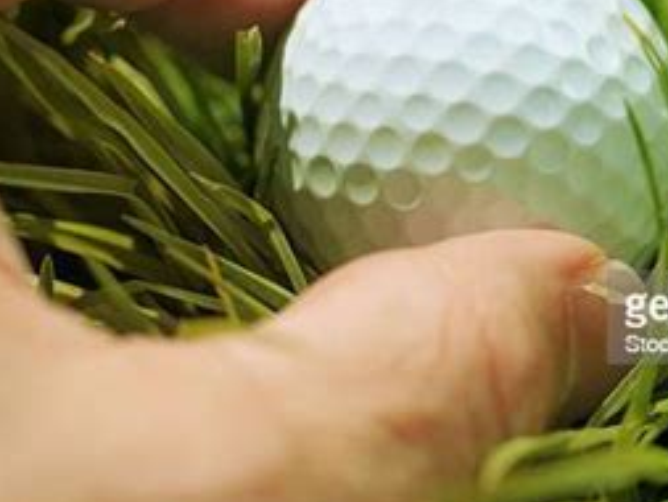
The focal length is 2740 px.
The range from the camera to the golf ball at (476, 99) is 0.284 m.
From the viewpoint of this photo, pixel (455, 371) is 0.250 m away.
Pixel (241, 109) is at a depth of 0.314 m.
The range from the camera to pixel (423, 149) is 0.283 m.
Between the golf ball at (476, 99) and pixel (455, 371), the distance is 0.043 m.
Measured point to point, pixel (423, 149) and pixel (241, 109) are 0.038 m apart.
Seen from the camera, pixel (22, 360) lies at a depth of 0.233 m.
